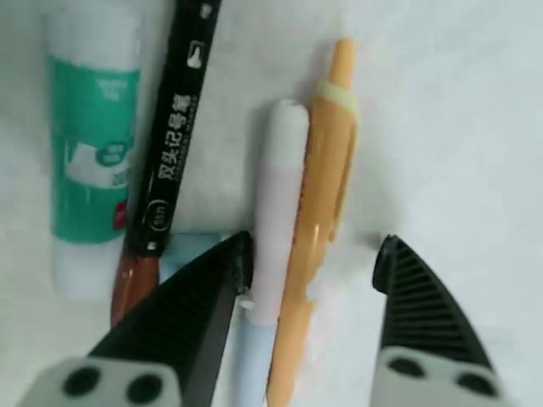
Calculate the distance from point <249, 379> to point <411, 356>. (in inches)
Roughly 3.1 inches.

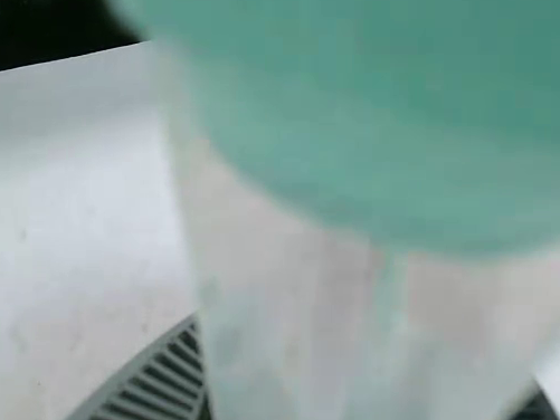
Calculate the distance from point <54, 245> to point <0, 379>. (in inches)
Roughly 3.0 inches.

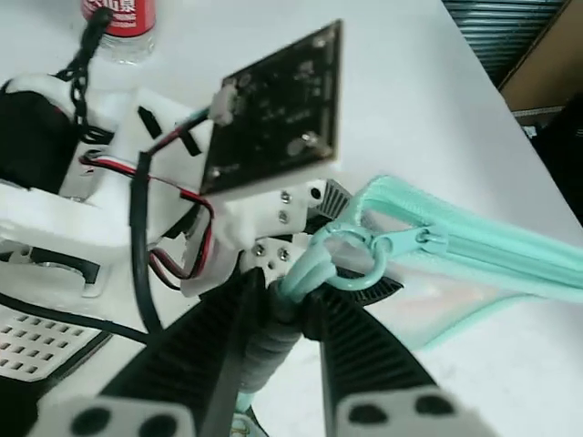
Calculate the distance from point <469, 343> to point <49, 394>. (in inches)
Roughly 13.0 inches.

